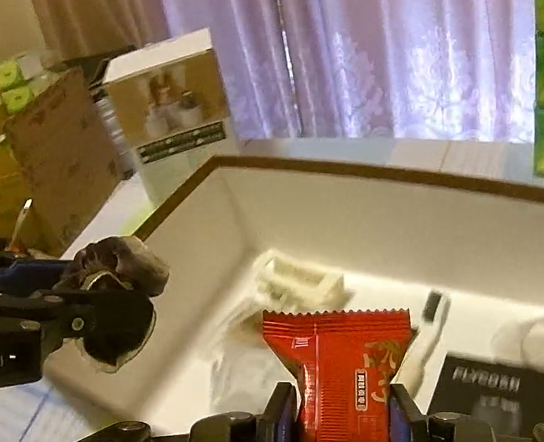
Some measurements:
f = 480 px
### Work out how far the surface at column 428, row 304 is from the camera's viewpoint. Roughly is fine. Answer in a sentence.
The distance between the lens and the surface at column 428, row 304 is 387 millimetres.

### Say the depth of the surface at column 339, row 265. Roughly is fine. Answer in a sentence.
The distance between the camera and the surface at column 339, row 265 comes out to 455 millimetres.

### Estimate the camera's range to the surface at column 128, row 134. Roughly is fine. Answer in a sentence.
The distance from the camera to the surface at column 128, row 134 is 567 millimetres.

### Tell me whether the surface at column 98, row 306 is closer to the camera than the surface at column 45, row 234.
Yep.

### what is distance of the surface at column 276, row 248 to the camera
Roughly is fine. Answer in a sentence.
The estimated depth of the surface at column 276, row 248 from the camera is 487 millimetres.

### i need the depth for the surface at column 321, row 272
Roughly is fine. Answer in a sentence.
In camera coordinates, the surface at column 321, row 272 has a depth of 421 millimetres.

